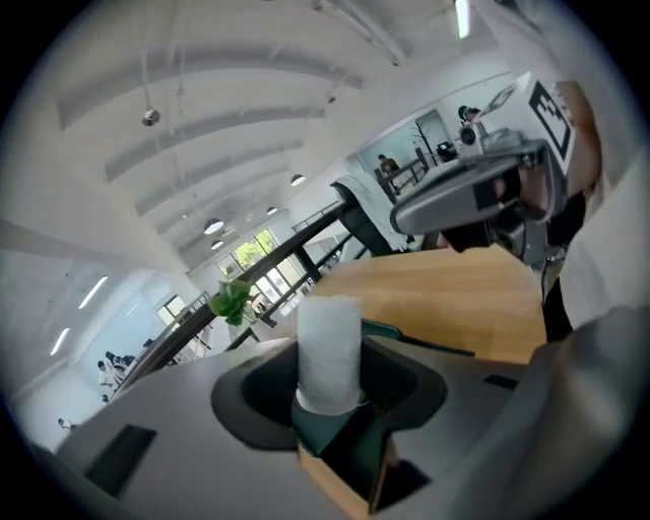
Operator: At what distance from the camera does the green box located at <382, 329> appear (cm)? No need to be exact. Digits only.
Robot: 26
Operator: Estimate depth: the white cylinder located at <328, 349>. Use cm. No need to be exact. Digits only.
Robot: 8
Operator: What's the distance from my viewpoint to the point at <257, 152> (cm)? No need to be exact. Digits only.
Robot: 367
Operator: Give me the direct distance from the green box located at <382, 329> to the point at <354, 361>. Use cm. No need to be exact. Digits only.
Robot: 22
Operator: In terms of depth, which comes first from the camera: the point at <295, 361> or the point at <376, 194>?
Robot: point at <295, 361>
